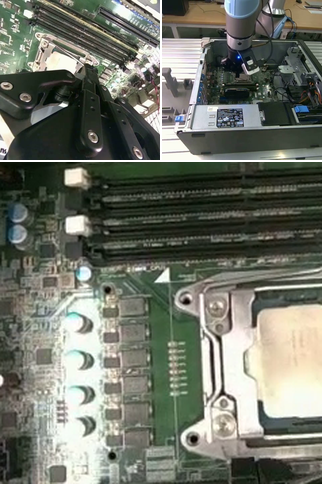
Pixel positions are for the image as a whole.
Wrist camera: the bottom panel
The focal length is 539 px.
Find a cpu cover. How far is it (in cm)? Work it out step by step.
Pixel: (215, 354)
Edge pixels: (298, 270), (308, 457)
Span in pixels = √((308 − 298)² + (457 − 270)²) = 187 px
Actual span ≈ 7.4 cm
Distance = focal length × actual span ÷ span in pixels = 539 × 7.4 ÷ 187 = 21.3 cm
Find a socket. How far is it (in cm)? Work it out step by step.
Pixel: (307, 273)
Edge pixels: (295, 271), (309, 458)
Span in pixels = √((309 − 295)² + (458 − 271)²) = 188 px
Actual span ≈ 7.5 cm
Distance = focal length × actual span ÷ span in pixels = 539 × 7.5 ÷ 188 = 21.5 cm
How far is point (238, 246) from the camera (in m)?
0.22
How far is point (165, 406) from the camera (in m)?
0.21
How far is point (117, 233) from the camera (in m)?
0.22
